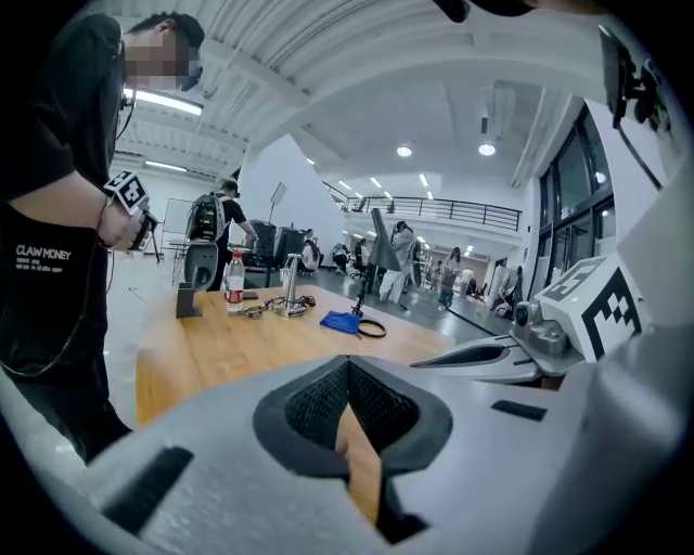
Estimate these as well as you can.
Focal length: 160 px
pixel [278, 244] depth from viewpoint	363 cm
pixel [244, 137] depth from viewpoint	236 cm
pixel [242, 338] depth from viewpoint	41 cm
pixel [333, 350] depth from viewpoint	47 cm
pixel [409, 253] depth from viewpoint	269 cm
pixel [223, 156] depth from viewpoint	300 cm
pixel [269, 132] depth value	202 cm
